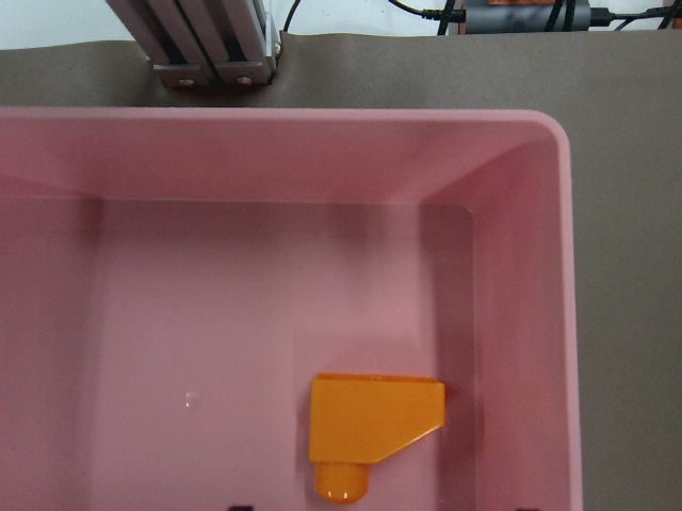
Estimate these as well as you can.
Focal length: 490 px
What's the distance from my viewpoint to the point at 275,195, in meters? 0.270 m or so.
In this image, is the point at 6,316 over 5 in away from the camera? Yes
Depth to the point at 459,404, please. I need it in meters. 0.260 m from the camera.
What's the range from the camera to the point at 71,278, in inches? 10.9 in or so.
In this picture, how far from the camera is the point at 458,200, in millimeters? The camera is 268 mm from the point at 458,200.
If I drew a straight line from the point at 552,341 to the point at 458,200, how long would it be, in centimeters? Close to 11.0 cm.
